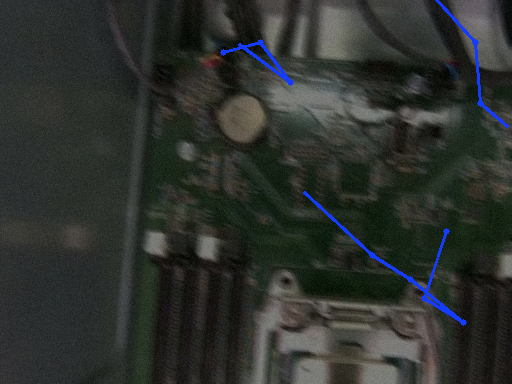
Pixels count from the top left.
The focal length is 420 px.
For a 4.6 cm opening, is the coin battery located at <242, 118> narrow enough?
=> Yes.
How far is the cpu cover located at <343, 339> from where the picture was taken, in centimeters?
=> 16.7 cm.
